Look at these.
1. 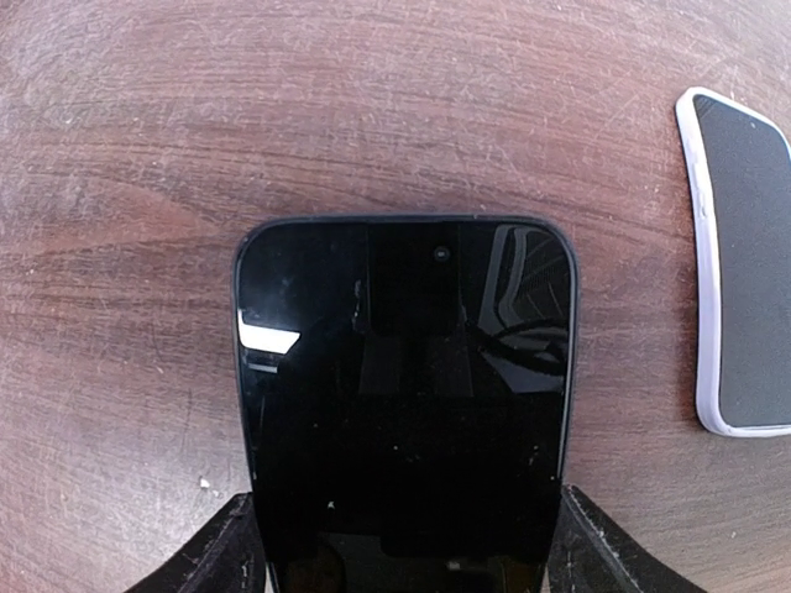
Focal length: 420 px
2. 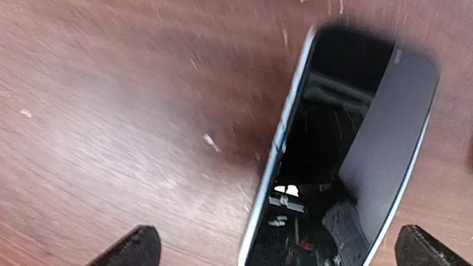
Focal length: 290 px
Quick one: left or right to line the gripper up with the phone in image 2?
Right
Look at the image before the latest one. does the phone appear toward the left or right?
Right
